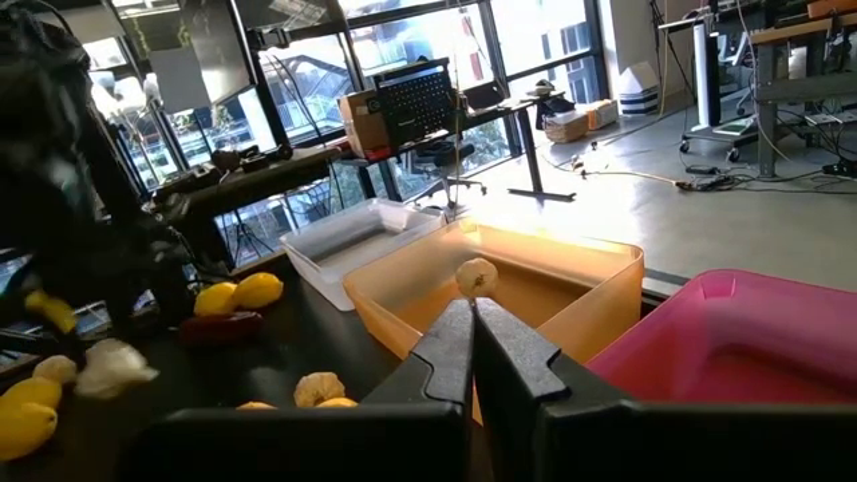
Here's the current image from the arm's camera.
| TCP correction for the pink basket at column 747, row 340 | right 0.20 m, down 0.11 m |
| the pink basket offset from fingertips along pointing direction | 0.15 m |
